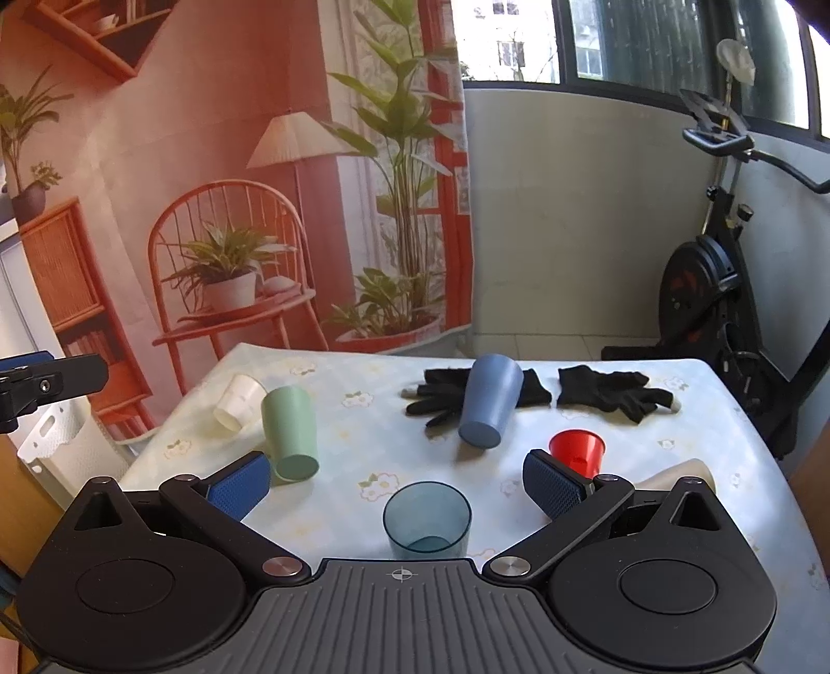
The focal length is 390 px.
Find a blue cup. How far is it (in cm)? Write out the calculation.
Position in the image: (497, 377)
Edges: (477, 447), (502, 355)
Size in the image = √((502 - 477)² + (447 - 355)²) = 95 px
Real size ≈ 11.5 cm
Depth = focal length × real size / size in the image = 390 × 11.5 / 95 = 47.2 cm
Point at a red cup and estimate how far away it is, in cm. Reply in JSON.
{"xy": [577, 448], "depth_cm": 34.9}
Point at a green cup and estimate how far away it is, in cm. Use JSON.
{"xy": [289, 426], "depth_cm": 41.4}
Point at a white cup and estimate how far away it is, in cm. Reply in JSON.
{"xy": [237, 408], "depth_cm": 47.1}
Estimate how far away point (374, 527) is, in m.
0.362
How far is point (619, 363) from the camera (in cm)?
55.0
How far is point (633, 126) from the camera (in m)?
0.971
